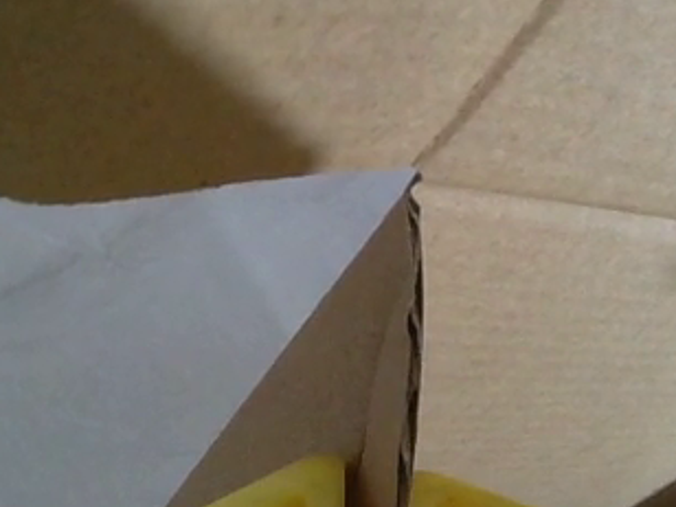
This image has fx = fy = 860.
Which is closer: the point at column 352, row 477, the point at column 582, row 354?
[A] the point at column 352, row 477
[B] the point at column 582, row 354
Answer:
A
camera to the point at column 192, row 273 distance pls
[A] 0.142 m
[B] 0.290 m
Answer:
B
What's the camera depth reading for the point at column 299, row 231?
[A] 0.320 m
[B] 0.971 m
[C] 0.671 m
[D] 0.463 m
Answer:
A
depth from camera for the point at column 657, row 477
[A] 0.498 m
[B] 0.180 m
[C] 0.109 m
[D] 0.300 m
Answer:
B
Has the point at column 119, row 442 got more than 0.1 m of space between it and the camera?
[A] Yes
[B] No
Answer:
A
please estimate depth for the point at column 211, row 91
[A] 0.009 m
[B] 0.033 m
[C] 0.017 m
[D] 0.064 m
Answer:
D
